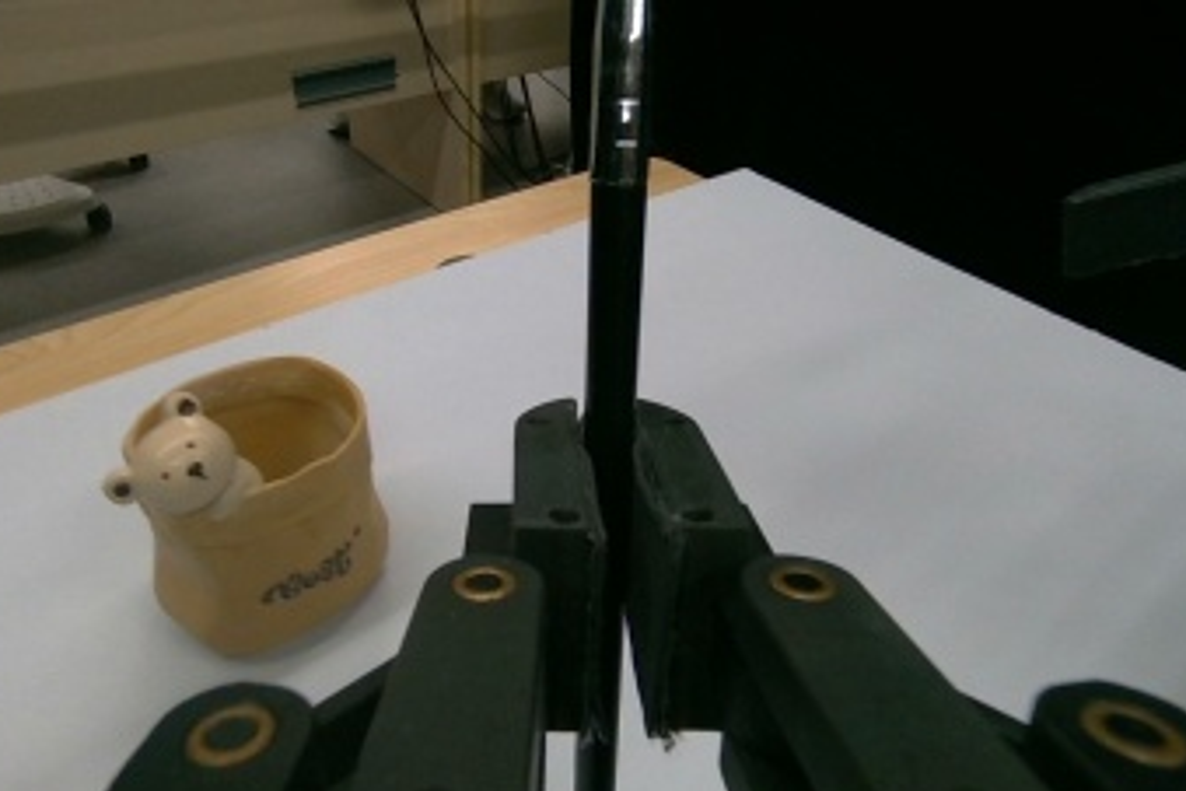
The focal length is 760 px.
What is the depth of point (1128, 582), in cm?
30.5
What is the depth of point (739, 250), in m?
0.51
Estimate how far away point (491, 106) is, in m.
1.77
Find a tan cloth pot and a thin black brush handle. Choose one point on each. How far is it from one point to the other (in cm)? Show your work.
Tan cloth pot: at (274, 533), depth ≈ 23.9 cm
Thin black brush handle: at (613, 264), depth ≈ 8.9 cm
Difference across the image ≈ 10.4 cm
Depth difference = 23.9 − 8.9 = 15.0 cm
Distance = √(difference across the image² + depth difference²) = √(10.4² + 15.0²) = 18.3 cm
